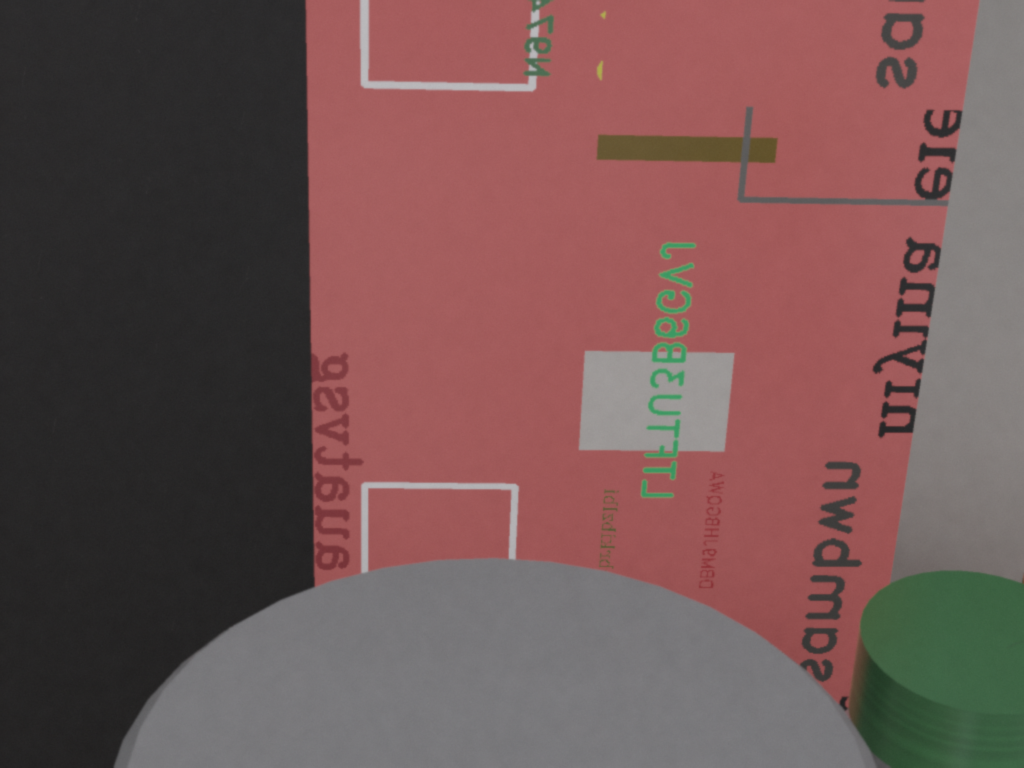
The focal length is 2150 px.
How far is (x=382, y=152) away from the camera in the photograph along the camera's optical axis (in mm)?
325

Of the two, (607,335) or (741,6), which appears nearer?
(741,6)

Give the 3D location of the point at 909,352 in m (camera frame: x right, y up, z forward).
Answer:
(0.064, 0.005, 0.347)

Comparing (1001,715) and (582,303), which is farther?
(582,303)

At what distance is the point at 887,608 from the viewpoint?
0.918 feet

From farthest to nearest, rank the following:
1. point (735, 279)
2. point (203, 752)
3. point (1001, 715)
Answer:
point (735, 279) > point (1001, 715) > point (203, 752)

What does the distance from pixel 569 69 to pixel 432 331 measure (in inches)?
1.93

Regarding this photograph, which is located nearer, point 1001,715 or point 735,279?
point 1001,715

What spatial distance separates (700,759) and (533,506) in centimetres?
13.6

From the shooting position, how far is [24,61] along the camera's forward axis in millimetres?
771

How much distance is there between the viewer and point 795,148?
327 mm

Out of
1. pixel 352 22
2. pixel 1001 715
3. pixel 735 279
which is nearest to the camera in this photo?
pixel 1001 715

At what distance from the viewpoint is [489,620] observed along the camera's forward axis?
246 mm

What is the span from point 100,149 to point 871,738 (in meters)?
0.608

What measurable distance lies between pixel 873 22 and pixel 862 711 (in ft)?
0.343

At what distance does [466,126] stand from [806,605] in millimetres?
108

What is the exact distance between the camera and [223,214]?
932 mm

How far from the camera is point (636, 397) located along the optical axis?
34.9 cm

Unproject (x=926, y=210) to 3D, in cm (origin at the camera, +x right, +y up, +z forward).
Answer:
(6.4, 2.7, 33.3)

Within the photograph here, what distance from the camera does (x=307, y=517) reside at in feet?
3.570

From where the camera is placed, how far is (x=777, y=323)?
1.125 ft

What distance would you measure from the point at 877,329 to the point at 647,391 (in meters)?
0.038

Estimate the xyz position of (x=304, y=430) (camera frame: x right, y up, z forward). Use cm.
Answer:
(-10.2, -2.3, 106.0)
